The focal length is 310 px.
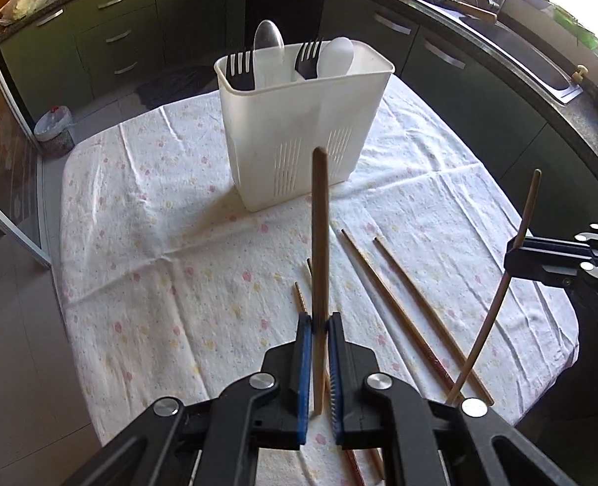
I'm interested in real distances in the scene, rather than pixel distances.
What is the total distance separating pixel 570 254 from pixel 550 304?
0.928ft

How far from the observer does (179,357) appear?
0.826 feet

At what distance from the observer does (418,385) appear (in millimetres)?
257

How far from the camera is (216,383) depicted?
0.246 metres

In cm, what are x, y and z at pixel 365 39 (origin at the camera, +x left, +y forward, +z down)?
(-19.7, 78.4, -63.9)

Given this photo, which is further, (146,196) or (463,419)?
(146,196)

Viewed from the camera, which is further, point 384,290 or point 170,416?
point 384,290

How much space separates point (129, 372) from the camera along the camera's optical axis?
240 mm

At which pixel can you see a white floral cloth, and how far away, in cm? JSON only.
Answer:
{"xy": [162, 241], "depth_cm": 30.5}

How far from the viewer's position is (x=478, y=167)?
40.5cm

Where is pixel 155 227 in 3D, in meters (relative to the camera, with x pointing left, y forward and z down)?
(0.159, 0.311, -0.018)

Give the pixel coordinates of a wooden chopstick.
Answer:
(319, 241)

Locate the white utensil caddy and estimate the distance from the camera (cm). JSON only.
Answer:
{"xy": [301, 146], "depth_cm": 26.8}

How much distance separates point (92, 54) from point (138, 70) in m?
0.337

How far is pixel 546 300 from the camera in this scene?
0.308 metres

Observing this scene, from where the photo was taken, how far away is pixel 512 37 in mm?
675

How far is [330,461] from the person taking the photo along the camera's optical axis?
219 mm

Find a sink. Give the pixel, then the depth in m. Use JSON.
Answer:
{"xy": [519, 42], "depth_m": 0.666}

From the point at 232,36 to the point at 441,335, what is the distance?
6.250 ft

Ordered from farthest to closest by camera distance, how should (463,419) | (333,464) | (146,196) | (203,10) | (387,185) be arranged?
(203,10) > (387,185) > (146,196) > (333,464) > (463,419)

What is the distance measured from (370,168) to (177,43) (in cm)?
172.5
